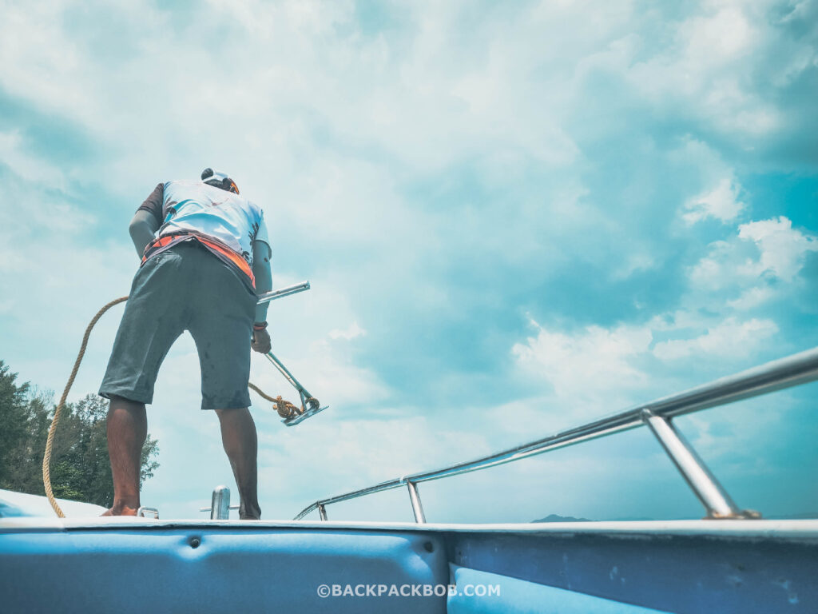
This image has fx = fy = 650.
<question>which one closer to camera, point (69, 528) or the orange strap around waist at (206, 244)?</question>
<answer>Point (69, 528)</answer>
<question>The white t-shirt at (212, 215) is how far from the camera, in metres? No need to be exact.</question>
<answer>About 2.59 metres</answer>
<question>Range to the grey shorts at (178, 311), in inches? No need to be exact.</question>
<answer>About 93 inches</answer>
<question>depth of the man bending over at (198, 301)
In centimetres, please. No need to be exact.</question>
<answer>About 239 centimetres</answer>
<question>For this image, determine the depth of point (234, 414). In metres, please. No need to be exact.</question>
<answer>About 2.35 metres</answer>
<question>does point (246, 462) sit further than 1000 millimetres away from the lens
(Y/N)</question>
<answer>Y</answer>
